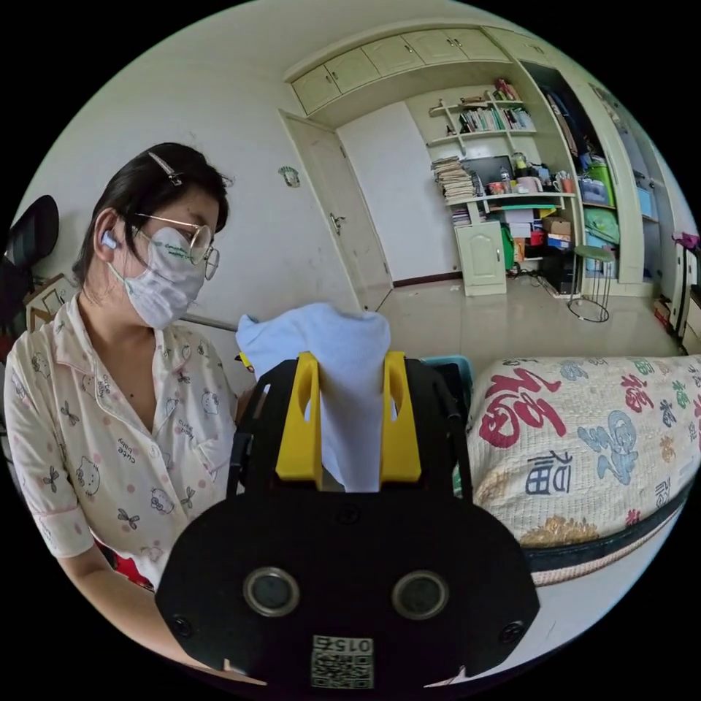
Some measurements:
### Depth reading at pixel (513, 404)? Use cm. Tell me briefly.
Around 30 centimeters.

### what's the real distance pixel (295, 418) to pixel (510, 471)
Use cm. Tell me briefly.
Estimated: 32 centimeters.

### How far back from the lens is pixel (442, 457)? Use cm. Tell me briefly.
Around 6 centimeters.

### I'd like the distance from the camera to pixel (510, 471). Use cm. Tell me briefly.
The depth is 21 centimeters.

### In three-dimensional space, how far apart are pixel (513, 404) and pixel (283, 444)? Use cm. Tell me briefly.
About 41 centimeters, straight-line.

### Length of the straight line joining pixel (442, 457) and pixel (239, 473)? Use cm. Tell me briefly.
Straight line: 7 centimeters.

